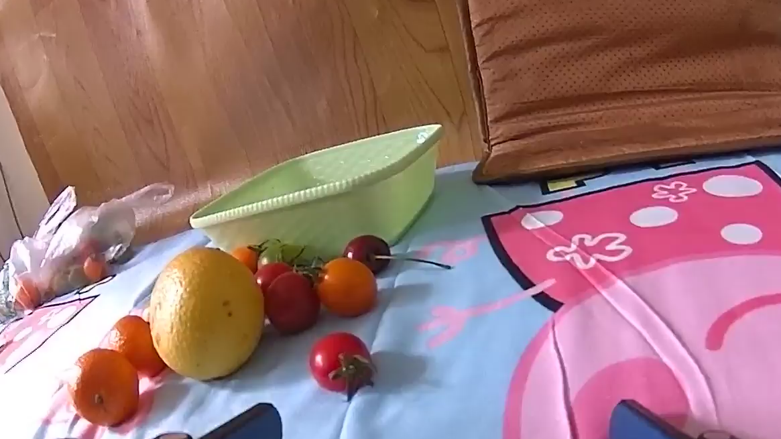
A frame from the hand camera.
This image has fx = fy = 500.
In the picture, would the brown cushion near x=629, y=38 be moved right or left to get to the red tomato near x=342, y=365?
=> left
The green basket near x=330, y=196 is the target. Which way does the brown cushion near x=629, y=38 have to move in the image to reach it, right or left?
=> left
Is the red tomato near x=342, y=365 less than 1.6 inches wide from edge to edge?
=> yes
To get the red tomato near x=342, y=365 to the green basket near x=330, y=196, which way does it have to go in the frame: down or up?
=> up
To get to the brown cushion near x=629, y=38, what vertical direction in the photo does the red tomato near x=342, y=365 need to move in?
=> up
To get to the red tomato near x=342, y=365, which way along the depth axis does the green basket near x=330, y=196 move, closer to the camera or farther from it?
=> closer
